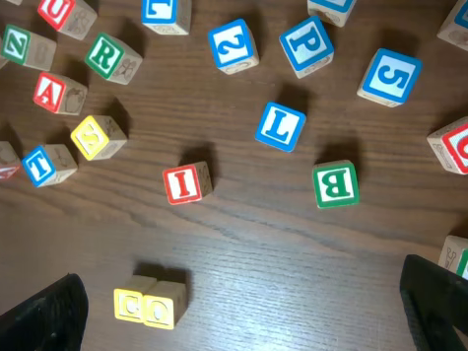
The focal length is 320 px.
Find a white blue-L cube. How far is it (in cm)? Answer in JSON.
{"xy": [306, 44], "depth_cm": 22.6}
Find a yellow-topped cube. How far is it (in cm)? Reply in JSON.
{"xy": [99, 137], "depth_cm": 27.9}
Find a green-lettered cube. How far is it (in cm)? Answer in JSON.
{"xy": [335, 177], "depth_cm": 23.1}
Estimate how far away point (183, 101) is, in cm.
28.5
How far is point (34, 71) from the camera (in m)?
0.322
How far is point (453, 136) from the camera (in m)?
0.209
